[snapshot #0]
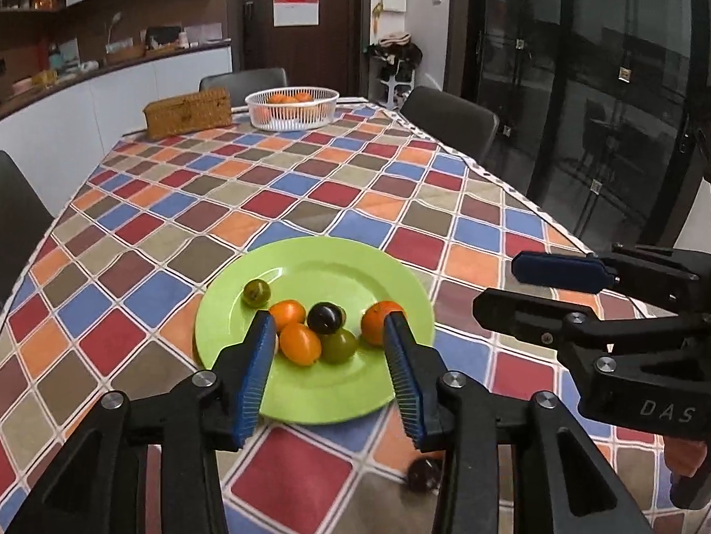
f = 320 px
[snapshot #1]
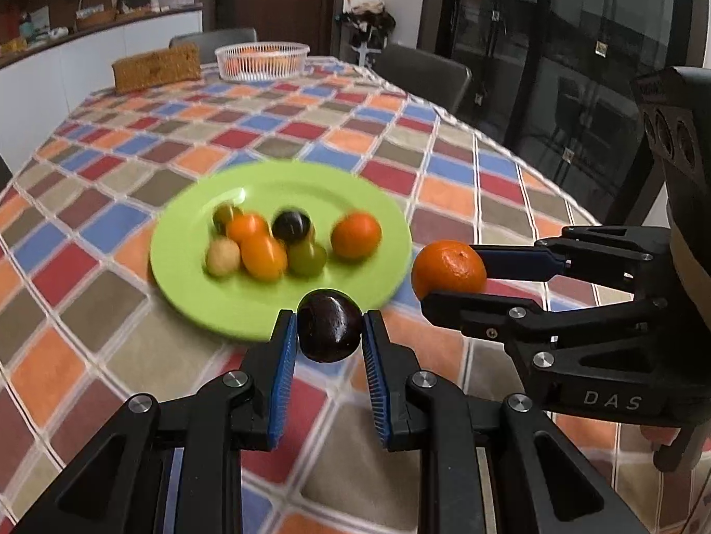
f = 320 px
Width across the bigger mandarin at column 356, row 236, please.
1.5 in

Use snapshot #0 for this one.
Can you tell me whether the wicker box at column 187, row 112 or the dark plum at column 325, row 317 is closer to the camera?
the dark plum

